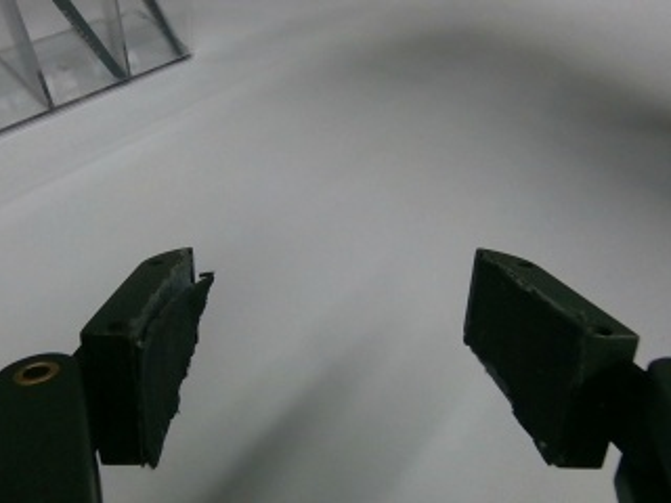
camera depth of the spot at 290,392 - 16 cm
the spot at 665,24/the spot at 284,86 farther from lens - the spot at 665,24
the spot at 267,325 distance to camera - 17 cm
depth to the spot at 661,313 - 21 cm
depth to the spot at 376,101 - 26 cm
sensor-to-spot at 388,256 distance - 20 cm
